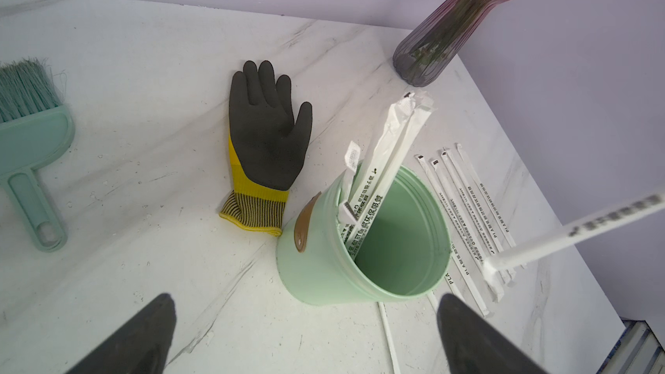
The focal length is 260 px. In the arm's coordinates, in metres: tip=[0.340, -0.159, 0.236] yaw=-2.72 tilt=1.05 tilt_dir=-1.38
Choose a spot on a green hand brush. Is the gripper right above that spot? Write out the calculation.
Green hand brush: pixel (1, 124)
Where the gripper would land: (231, 320)
Offset right in the picture ≈ -0.244 m
Offset up in the picture ≈ 0.152 m
Picture right, in the arm's axes = (cos(yaw), sin(yaw)) = (cos(-2.72), sin(-2.72)) = (-0.912, -0.409)
Picture up, in the arm's axes = (-sin(yaw), cos(yaw)) = (0.409, -0.912)
Move = offset right × picture right + offset up × picture up = -0.244 × (-0.912, -0.409) + 0.152 × (0.409, -0.912) = (0.285, -0.039) m
New position = tip + move = (0.340, -0.159) + (0.285, -0.039) = (0.625, -0.198) m
Distance to move = √(0.285² + (-0.039)²) = 0.288 m
Lined up (within 0.02 m)? 0.288 ≥ 0.02, so no
